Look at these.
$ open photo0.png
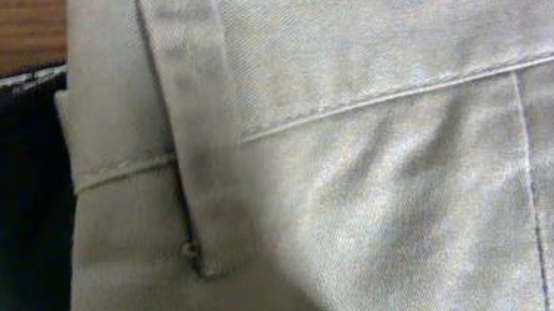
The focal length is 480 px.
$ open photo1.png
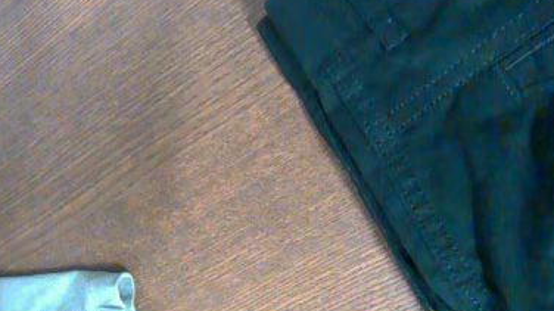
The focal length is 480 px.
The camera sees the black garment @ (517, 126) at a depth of 22.2 cm.
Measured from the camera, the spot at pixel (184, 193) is 27.1 cm away.
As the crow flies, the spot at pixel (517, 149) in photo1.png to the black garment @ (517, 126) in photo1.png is 1.0 cm.
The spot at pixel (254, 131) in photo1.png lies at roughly 26.5 cm from the camera.
